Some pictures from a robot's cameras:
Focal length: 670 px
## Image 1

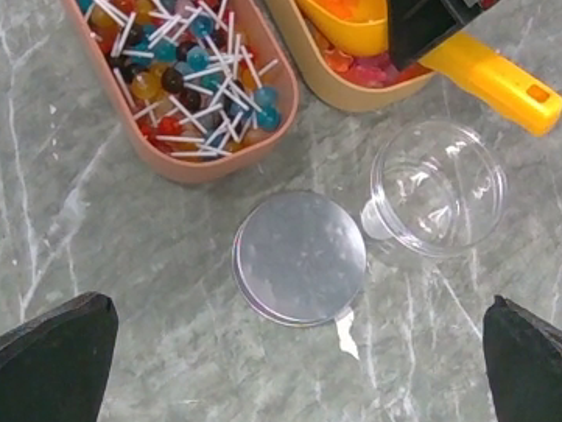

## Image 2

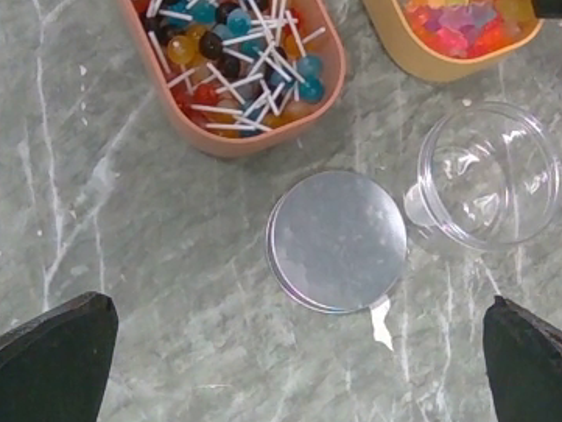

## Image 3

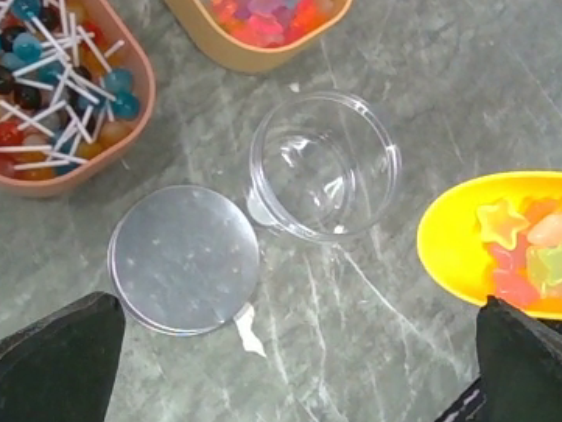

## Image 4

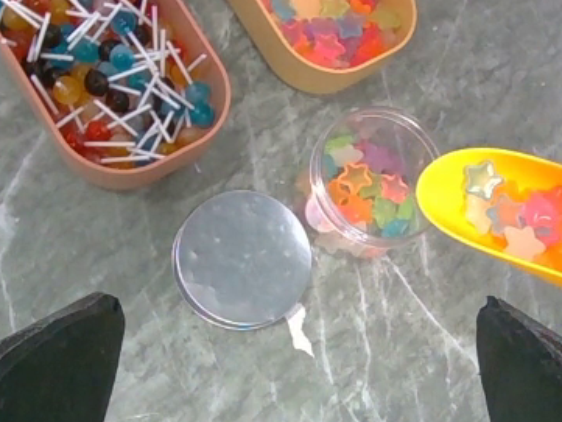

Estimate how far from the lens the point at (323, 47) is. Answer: About 445 mm
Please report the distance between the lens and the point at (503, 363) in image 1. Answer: About 128 mm
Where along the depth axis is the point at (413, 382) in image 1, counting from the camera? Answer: About 420 mm
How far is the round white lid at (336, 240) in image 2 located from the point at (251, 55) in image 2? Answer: About 119 mm
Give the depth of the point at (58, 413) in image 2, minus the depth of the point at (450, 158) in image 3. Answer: -336 mm
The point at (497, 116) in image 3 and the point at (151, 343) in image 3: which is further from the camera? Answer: The point at (497, 116) in image 3
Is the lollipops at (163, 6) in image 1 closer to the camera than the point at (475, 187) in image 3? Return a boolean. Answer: False
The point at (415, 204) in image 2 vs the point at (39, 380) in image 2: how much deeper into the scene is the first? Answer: About 304 mm
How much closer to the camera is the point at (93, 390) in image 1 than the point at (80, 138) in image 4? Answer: 260 mm
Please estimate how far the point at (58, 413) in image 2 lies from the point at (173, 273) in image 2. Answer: About 264 mm
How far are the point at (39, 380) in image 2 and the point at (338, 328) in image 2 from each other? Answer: About 295 mm
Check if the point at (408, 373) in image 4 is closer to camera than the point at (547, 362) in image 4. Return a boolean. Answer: False
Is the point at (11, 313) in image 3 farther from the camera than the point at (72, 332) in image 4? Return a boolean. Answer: True
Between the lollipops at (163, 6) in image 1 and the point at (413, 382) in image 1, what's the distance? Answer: About 285 mm
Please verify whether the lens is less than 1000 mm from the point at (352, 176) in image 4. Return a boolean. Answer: True
